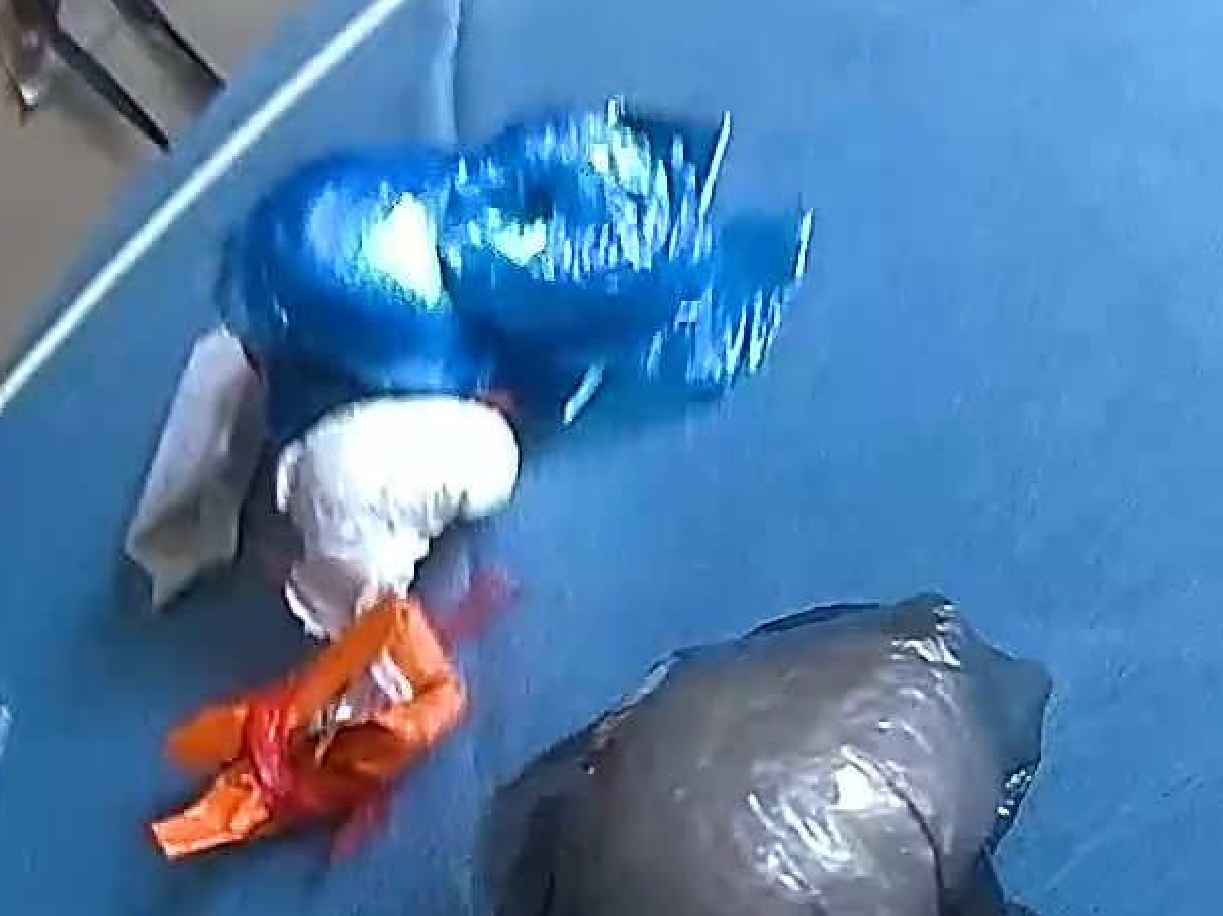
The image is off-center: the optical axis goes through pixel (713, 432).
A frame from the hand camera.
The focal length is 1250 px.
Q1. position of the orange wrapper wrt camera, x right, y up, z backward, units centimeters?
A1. -8.6, -5.0, -24.0

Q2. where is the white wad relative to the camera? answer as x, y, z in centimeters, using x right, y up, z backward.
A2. -7.0, 0.2, -24.7

